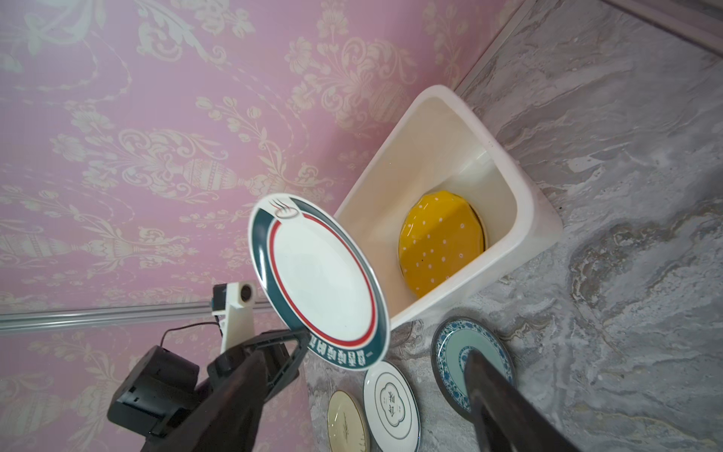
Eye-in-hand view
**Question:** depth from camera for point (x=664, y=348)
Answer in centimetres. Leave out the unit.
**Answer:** 27.1

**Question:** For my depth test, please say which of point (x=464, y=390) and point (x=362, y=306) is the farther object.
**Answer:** point (x=464, y=390)

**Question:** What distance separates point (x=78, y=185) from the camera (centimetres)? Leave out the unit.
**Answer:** 45.8

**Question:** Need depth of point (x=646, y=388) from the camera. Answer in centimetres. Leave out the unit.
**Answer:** 27.8

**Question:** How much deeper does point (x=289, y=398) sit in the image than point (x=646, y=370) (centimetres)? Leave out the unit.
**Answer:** 63.2

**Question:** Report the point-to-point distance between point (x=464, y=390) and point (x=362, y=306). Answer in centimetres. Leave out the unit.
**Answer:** 33.5

